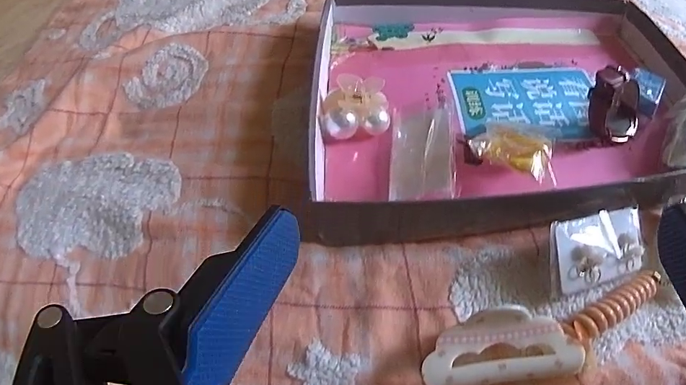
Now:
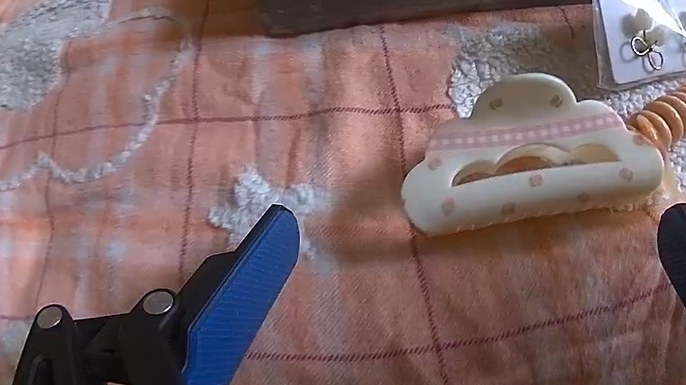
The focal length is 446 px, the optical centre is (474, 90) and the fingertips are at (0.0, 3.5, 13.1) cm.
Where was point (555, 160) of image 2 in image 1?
[516, 352]
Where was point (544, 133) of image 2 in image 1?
[510, 335]
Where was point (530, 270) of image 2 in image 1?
out of view
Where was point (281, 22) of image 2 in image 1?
[331, 239]
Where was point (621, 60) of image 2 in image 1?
[568, 279]
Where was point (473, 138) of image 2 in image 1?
[465, 338]
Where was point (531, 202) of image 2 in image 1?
[499, 376]
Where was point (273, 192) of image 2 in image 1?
[333, 358]
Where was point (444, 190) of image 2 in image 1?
[447, 370]
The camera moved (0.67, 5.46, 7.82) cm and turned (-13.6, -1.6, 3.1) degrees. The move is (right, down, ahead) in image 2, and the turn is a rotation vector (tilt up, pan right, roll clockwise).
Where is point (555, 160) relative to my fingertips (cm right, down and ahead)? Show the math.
Match in image 1: (516, 352)
Lens distortion: too large to triangulate
Depth by eye ~ 12.4 cm
Right of the camera = (x - centre x) * depth / focal length = (555 - 474) * 12.4 / 446 = 2.3 cm
Down from the camera = (y - centre y) * depth / focal length = (160 - 90) * 12.4 / 446 = 1.9 cm
Offset = (right, down, depth) - fingertips = (2.3, 1.9, 12.4) - (0.0, 3.5, 13.1) = (2.3, -1.6, -0.7) cm
Between the fingers? maybe
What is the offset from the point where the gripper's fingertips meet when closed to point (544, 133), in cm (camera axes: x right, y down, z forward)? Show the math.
Match in image 1: (510, 335)
Lens distortion: too large to triangulate
Depth by eye ~ 12.8 cm
Right of the camera = (x - centre x) * depth / focal length = (544 - 474) * 12.8 / 446 = 2.0 cm
Down from the camera = (y - centre y) * depth / focal length = (133 - 90) * 12.8 / 446 = 1.2 cm
Offset = (right, down, depth) - fingertips = (2.0, 1.2, 12.8) - (0.0, 3.5, 13.1) = (2.0, -2.3, -0.3) cm
Between the fingers? no
